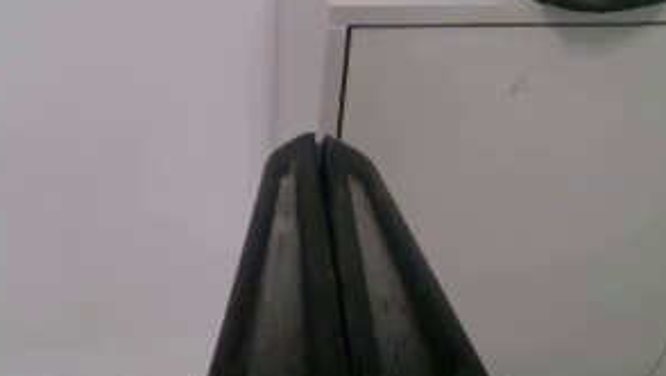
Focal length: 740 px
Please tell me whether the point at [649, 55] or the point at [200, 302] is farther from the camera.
The point at [200, 302].

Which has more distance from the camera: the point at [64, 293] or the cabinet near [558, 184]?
The point at [64, 293].

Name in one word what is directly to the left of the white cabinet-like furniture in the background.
Wall

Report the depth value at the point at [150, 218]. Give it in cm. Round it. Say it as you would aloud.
Seventy centimetres.

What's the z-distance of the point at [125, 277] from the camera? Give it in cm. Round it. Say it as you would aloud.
Seventy-five centimetres.

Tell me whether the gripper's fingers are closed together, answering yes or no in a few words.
Yes, they are closed.

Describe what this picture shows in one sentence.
A closed dark gripper with grey inner panels points toward a pale wall and a white, cabinet-like panel, with part of a dark rounded object at the top right.

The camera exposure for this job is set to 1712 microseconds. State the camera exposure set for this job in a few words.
1712 microseconds

